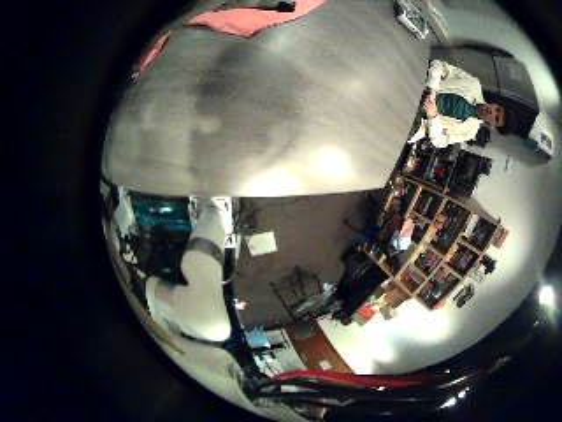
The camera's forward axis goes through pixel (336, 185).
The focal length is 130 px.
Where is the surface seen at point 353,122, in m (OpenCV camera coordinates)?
(0.045, -0.167, 0.324)

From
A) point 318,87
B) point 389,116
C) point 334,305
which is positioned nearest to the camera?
point 318,87

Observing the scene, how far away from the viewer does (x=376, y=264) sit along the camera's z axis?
199.8 centimetres

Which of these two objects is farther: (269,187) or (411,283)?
(411,283)

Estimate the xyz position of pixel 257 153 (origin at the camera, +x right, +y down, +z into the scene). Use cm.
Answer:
(-16.0, -6.4, 23.7)

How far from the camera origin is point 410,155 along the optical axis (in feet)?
5.65

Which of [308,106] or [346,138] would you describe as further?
[346,138]

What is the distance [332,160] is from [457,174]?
1950 mm

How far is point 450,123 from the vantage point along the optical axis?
0.68 metres

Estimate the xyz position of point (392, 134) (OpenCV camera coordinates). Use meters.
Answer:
(0.193, -0.178, 0.420)

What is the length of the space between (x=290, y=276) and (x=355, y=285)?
1.22m

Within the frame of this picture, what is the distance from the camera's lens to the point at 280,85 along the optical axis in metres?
0.20

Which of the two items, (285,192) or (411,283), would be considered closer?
(285,192)

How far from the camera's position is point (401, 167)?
1933mm

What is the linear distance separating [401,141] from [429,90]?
1.901 feet

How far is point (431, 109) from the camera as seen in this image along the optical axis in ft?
2.12

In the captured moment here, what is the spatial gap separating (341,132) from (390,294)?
2420 millimetres

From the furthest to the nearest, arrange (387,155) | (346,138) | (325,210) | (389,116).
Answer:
(325,210), (387,155), (389,116), (346,138)

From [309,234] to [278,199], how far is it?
608 mm

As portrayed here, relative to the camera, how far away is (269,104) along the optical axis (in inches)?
8.35

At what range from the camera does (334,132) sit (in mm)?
308

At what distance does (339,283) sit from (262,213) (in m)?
2.33

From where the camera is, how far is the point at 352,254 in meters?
1.90
